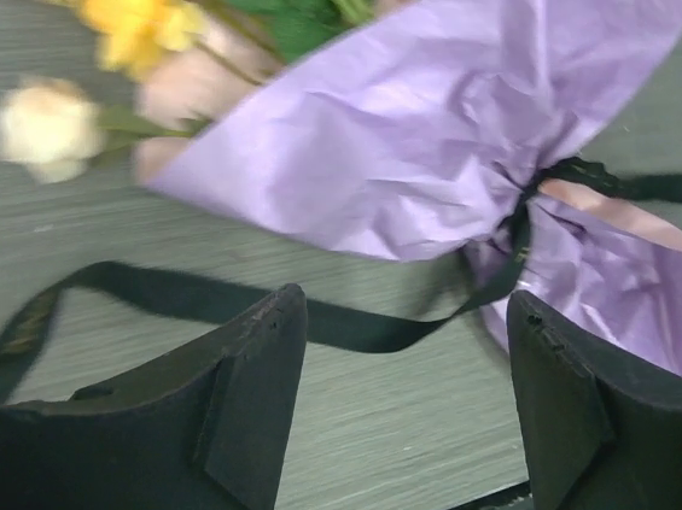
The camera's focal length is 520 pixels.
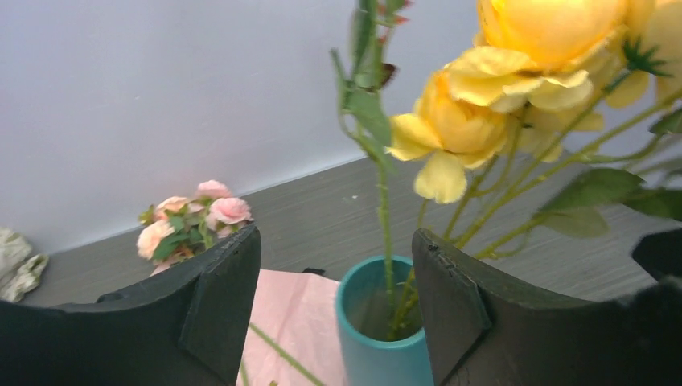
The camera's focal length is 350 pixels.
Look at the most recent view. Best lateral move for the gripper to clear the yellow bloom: left.
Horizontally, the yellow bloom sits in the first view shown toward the left.
